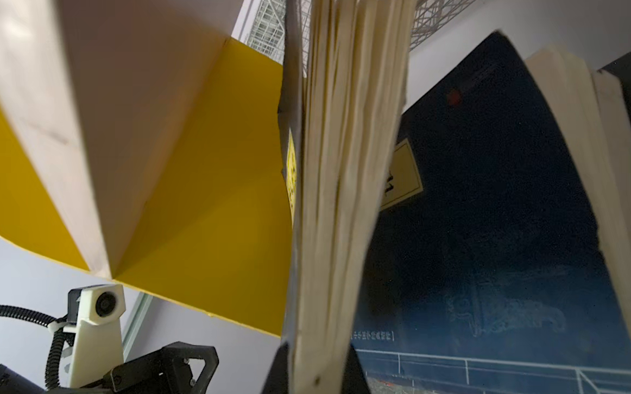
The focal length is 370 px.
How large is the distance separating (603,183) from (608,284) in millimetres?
36

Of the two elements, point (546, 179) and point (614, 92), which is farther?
point (614, 92)

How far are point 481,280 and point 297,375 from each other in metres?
0.118

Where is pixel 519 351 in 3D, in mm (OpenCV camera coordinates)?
(80, 55, 150)

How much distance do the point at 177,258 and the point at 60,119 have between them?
0.660ft

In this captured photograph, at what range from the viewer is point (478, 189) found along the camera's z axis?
17.0 centimetres

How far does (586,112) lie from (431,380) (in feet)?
0.445

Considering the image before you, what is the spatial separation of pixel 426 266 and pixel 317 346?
0.133 metres

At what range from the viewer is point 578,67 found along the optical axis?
0.515ft

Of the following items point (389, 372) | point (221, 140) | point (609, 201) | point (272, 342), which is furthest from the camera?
point (272, 342)

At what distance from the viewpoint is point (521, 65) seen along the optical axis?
14.5 cm

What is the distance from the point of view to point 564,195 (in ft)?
0.447

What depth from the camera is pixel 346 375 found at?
83 millimetres

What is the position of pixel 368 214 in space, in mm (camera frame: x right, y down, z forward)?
(12, 3, 85)

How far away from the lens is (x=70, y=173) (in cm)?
7.3

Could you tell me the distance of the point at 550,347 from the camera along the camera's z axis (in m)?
0.139

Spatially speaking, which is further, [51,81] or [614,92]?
[614,92]

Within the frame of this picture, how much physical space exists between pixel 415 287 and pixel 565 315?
0.079 meters

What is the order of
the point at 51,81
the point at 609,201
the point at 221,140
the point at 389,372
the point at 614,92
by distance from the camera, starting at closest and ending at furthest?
the point at 51,81, the point at 609,201, the point at 614,92, the point at 389,372, the point at 221,140

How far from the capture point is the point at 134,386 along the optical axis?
1.188 feet

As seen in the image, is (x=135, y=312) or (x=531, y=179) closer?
(x=531, y=179)

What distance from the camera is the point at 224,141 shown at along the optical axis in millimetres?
279

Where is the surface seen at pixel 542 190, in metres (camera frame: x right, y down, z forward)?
(0.088, -0.003, 0.143)
